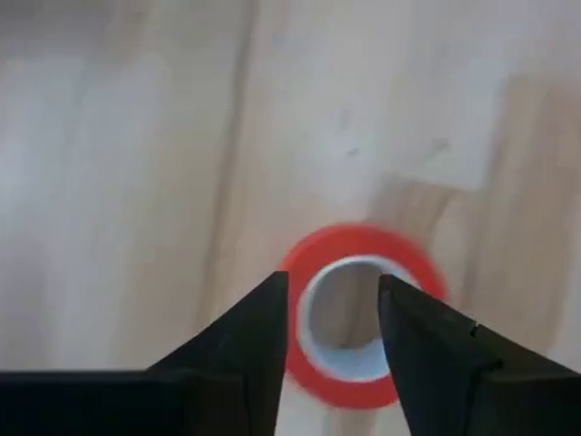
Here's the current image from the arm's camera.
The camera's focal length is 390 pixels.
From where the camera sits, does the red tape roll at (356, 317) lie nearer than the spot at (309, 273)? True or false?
False.
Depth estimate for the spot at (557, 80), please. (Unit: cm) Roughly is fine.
Roughly 15 cm from the viewpoint.
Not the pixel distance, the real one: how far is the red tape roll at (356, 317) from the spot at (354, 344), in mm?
About 11 mm, straight-line.
